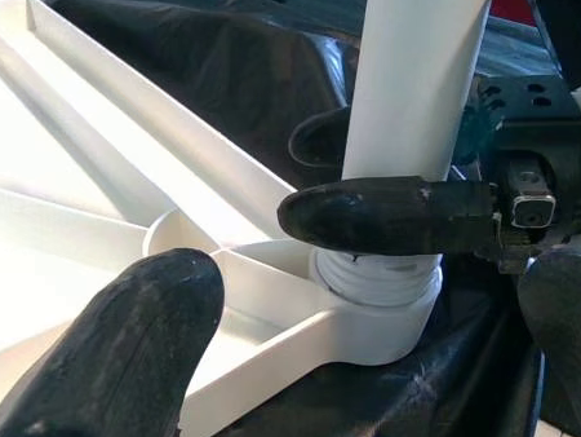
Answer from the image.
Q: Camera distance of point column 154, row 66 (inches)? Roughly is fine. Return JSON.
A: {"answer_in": 17}
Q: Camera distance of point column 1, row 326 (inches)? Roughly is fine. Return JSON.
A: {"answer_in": 8}
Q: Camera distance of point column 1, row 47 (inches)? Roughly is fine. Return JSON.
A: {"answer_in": 15}
